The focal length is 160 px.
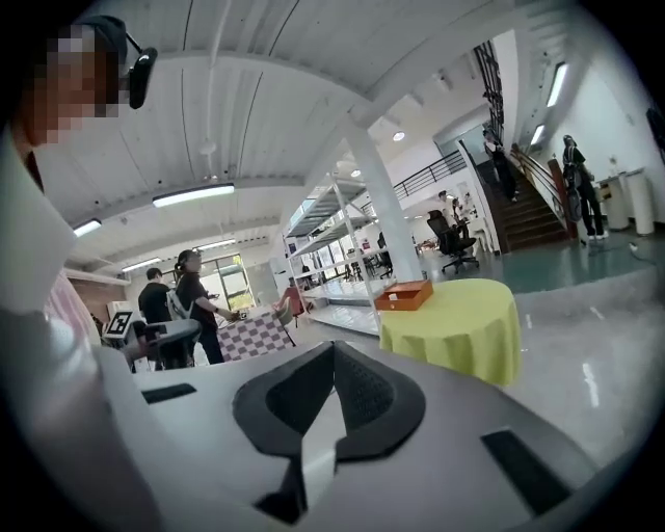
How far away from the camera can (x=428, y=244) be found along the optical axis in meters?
6.989

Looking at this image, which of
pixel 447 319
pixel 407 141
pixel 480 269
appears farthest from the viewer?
pixel 407 141

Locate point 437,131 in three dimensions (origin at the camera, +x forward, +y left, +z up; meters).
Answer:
(5.221, -4.756, 6.172)

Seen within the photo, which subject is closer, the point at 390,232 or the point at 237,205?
the point at 390,232

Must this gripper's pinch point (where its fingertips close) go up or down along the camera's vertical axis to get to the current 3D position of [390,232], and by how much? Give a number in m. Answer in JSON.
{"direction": "up", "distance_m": 0.424}

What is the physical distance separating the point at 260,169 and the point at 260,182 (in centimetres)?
25.8

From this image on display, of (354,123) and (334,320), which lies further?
(334,320)

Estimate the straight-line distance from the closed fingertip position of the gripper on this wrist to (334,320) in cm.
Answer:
267.6

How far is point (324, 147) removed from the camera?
7.621ft

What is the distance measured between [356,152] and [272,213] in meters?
3.419

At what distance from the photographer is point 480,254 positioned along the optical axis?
2781mm

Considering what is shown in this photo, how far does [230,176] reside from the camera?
2233 mm

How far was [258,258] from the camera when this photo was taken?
5878 millimetres

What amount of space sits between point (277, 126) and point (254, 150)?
1.826 feet

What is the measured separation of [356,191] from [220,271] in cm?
567.5

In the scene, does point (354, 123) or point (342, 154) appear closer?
point (354, 123)

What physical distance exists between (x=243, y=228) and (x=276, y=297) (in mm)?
3057

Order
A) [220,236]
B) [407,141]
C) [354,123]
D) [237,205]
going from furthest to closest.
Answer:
1. [407,141]
2. [220,236]
3. [237,205]
4. [354,123]

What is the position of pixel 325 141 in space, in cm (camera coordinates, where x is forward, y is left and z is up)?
(226.2, 18.5, 206.3)

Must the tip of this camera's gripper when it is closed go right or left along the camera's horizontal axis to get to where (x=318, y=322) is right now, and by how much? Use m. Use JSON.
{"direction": "left", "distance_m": 0.385}

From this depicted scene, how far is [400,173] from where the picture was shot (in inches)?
290.00

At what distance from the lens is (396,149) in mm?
6703

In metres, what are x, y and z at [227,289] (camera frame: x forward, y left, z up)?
(5.113, 4.119, -1.003)

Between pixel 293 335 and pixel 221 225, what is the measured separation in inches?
143.47

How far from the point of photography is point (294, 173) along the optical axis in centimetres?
289.2

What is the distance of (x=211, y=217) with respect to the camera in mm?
3250

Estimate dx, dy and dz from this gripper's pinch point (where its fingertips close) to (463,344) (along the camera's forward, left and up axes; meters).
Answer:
(0.283, -0.423, -0.214)
